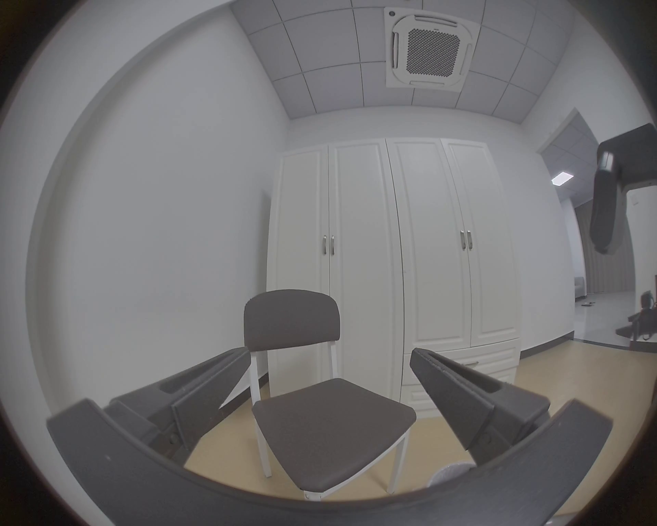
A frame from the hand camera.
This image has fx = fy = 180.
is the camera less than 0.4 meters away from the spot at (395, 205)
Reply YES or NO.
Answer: NO
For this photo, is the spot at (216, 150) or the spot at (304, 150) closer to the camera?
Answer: Closer: the spot at (216, 150)
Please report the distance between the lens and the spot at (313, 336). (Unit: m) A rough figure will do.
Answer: Looks like 0.63 meters.
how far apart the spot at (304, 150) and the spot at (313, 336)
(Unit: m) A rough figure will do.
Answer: Around 1.18 meters, point to point.
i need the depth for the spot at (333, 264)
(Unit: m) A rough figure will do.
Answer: I'd estimate 0.98 meters.
